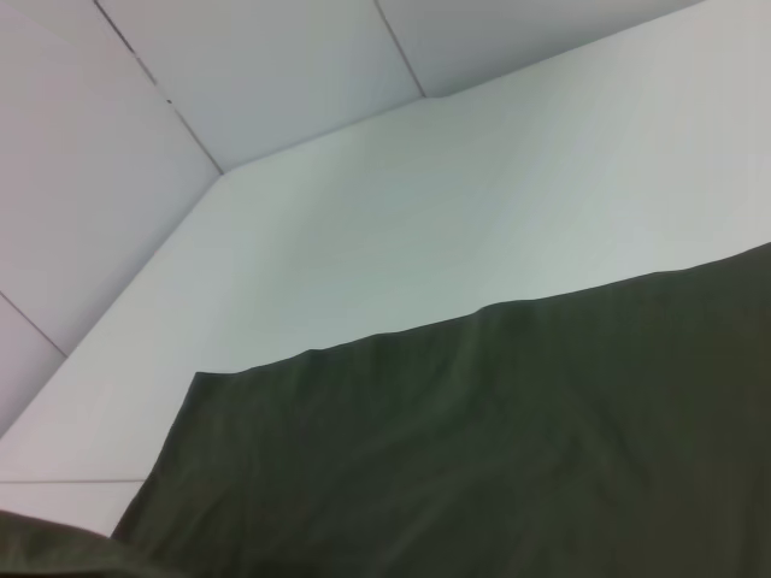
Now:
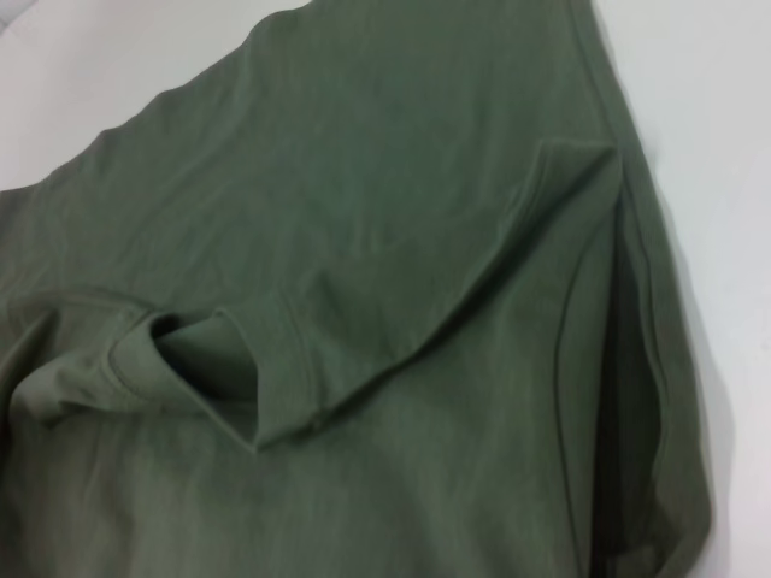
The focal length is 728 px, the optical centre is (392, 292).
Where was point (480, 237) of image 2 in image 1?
out of view
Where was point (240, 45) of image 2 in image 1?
[465, 315]
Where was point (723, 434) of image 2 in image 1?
out of view
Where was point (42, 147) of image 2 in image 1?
[242, 329]
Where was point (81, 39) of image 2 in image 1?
[295, 222]
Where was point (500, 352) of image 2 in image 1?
out of view
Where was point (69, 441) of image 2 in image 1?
out of view
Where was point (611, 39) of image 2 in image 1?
out of view
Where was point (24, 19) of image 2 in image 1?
[239, 171]
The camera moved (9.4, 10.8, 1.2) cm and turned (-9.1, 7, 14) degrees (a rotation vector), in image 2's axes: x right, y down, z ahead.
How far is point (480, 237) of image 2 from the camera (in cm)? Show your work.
In image 1: out of view, so can't triangulate
Estimated depth: about 29.0 cm
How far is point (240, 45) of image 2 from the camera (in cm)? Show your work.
In image 1: (465, 315)
Lens distortion: small
Without the rotation = (465, 315) rotated by (9.1, -7, -14) degrees = (366, 192)
Shift in y = 192 - 45 = 147 px
Pixels from centre = 192 - 292 = -100 px
Depth = (focal length * move down - pixels from centre * move ahead) / shift = (728 * 10.8 - (-100) * 1.2) / 147 = (7862.4 - (-120)) / 147 = 7982.4 / 147 = 54.3 cm
